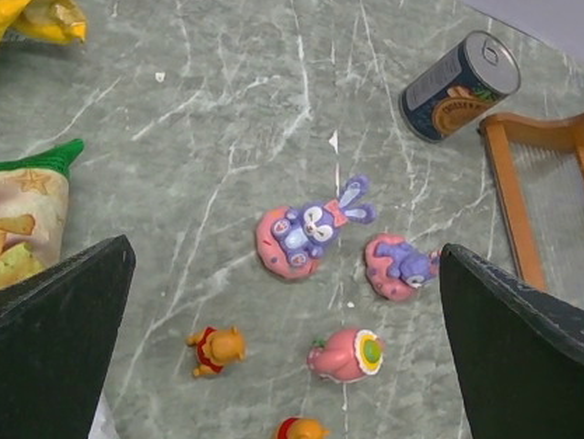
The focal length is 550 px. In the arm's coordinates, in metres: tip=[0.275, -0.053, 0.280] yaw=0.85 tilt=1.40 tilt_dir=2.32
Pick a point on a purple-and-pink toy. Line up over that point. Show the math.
Purple-and-pink toy: at (296, 236)
Where the gripper would land: (92, 383)
Error right in the image ~ 0.130 m
Error up in the image ~ 0.121 m
Image right, in the arm's axes = (cos(yaw), sin(yaw)) = (cos(0.85), sin(0.85)) = (0.660, 0.751)
Image up, in the arm's axes = (-sin(yaw), cos(yaw)) = (-0.751, 0.660)
Move = error right * image right + error up * image up = 0.130 * (0.660, 0.751) + 0.121 * (-0.751, 0.660) = (-0.005, 0.177) m
Target = tip + move = (0.275, -0.053) + (-0.005, 0.177) = (0.270, 0.124) m
Distance to move = sqrt((-0.005)**2 + 0.177**2) = 0.177 m
Lined up before the move (within 0.02 m)? 0.177 >= 0.02, so no
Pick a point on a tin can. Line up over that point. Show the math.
Tin can: at (476, 75)
Where the gripper would land: (92, 383)
Error right in the image ~ 0.277 m
Error up in the image ~ 0.287 m
Image right, in the arm's axes = (cos(yaw), sin(yaw)) = (cos(0.85), sin(0.85)) = (0.660, 0.751)
Image up, in the arm's axes = (-sin(yaw), cos(yaw)) = (-0.751, 0.660)
Move = error right * image right + error up * image up = 0.277 * (0.660, 0.751) + 0.287 * (-0.751, 0.660) = (-0.033, 0.397) m
Target = tip + move = (0.275, -0.053) + (-0.033, 0.397) = (0.242, 0.344) m
Distance to move = sqrt((-0.033)**2 + 0.397**2) = 0.398 m
Lined up before the move (within 0.02 m)? 0.398 >= 0.02, so no
